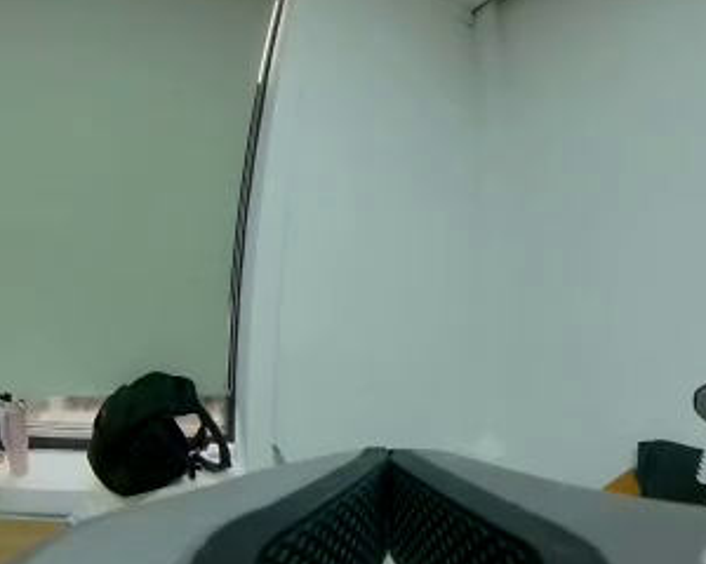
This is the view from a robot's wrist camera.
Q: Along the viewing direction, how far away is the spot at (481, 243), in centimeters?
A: The spot at (481, 243) sits about 162.3 centimeters away.
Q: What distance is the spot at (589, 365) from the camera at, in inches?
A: Around 44.6 inches.
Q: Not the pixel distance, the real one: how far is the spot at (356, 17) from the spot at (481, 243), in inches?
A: approx 46.2 inches
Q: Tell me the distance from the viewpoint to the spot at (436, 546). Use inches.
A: Somewhere near 3.2 inches.
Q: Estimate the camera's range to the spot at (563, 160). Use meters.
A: Maybe 1.270 meters.
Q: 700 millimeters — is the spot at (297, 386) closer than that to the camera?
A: No
